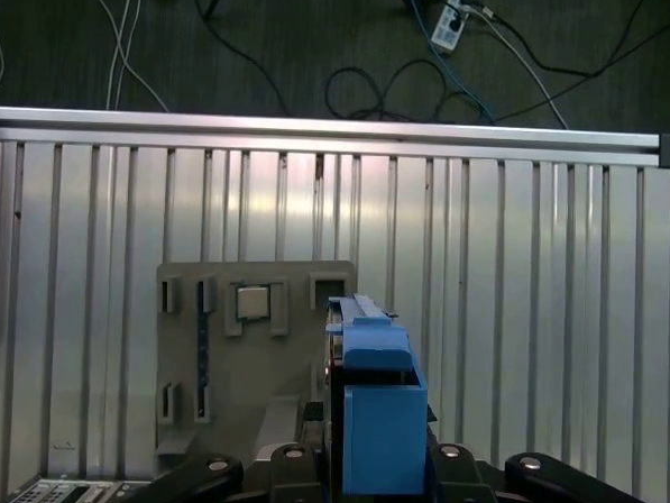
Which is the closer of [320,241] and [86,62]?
[320,241]

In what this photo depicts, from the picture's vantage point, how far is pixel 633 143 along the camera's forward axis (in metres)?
0.494

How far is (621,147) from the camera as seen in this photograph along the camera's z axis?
49.5cm

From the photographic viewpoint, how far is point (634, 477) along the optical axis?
19.25 inches

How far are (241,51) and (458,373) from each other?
3.920ft

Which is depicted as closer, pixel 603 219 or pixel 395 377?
pixel 395 377

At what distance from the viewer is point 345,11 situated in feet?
4.419

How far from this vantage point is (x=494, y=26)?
1.367 meters

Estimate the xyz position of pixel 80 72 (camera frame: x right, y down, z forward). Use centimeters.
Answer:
(-76.2, -53.6, 131.9)

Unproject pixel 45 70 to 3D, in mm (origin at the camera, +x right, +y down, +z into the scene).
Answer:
(-867, -543, 1319)

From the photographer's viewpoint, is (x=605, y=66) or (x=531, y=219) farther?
(x=605, y=66)

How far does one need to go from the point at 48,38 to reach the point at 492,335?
1.517 m

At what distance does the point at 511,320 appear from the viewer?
486mm

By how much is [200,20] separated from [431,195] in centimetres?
116.7

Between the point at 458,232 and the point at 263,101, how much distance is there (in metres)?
1.006

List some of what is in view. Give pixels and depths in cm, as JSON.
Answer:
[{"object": "power strip", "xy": [456, 16], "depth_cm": 133.5}, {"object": "disk", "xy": [377, 392], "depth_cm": 10.9}, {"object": "grey holder", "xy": [203, 403], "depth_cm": 45.2}]

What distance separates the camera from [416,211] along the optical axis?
486 millimetres

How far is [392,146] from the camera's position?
1.596 feet
